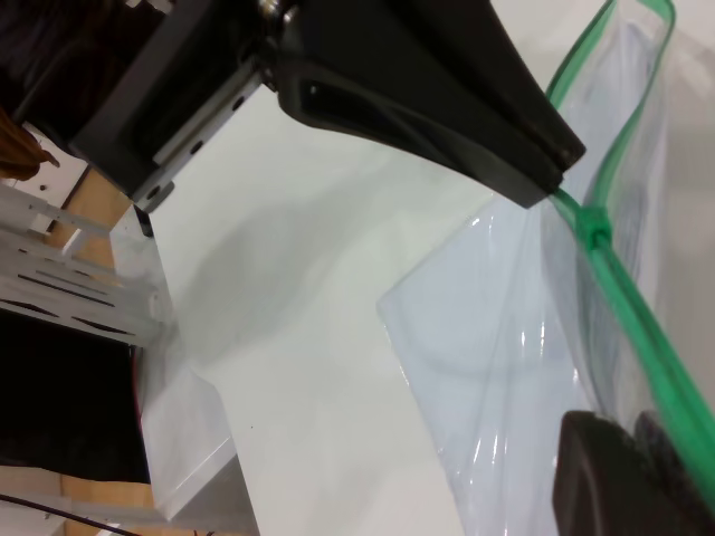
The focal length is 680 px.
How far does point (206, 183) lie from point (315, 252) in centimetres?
19.8

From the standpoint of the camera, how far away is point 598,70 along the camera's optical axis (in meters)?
0.361

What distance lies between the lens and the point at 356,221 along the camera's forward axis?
471 millimetres

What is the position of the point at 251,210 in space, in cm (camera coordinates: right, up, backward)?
(-8.4, 5.3, -57.1)

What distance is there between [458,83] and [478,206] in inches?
9.59

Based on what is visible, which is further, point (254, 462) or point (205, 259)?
point (205, 259)

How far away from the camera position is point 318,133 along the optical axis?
53.5cm

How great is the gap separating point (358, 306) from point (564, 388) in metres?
0.159

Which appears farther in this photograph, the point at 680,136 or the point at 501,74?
the point at 680,136

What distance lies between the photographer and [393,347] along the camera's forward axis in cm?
41.2

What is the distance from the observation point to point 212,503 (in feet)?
3.444

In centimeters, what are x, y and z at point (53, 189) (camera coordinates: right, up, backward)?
(-145.5, 41.3, -334.2)

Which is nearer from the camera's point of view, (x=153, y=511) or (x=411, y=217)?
(x=411, y=217)

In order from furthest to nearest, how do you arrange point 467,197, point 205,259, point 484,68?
point 205,259, point 467,197, point 484,68

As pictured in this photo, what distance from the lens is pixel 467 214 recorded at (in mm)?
401

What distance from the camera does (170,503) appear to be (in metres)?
1.053

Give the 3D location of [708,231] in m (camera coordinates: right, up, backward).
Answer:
(0.156, 0.018, -0.300)

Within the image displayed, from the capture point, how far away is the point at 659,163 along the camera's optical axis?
323 mm

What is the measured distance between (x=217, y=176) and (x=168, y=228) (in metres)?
0.081

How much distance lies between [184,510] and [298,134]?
70.7 centimetres

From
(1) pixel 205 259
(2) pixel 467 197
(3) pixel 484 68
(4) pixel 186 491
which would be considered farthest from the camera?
(4) pixel 186 491

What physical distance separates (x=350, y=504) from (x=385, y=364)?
0.084 m

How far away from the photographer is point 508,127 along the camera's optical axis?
0.161 meters
